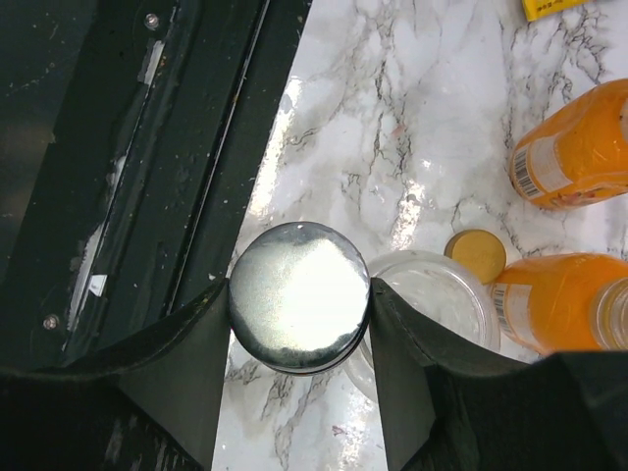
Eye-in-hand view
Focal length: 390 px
Operator: What would the coordinates of the silver lid be in the camera's reference frame (x right, y up, z forward), in inches?
Robot: -0.2, -0.6, 5.2
Operator: in camera coordinates (x right, y up, z forward), what is the position of the orange bottle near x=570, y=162? use inches.
Robot: 5.5, 1.6, 8.3
